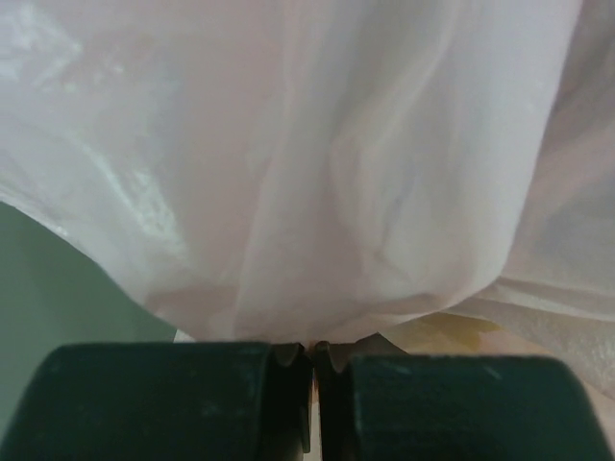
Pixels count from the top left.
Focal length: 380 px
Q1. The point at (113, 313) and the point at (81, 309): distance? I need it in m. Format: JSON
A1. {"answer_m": 0.013}

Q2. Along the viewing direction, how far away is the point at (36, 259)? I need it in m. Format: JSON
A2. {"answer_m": 0.146}

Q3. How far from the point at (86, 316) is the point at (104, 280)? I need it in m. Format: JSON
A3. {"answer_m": 0.019}

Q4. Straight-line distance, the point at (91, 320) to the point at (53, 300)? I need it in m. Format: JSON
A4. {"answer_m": 0.018}

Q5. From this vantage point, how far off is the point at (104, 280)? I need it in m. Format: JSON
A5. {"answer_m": 0.158}

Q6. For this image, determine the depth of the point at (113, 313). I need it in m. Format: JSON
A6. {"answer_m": 0.163}

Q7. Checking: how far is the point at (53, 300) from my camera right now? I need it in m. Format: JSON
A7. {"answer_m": 0.154}

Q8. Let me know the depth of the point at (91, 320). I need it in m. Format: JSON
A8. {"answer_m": 0.162}

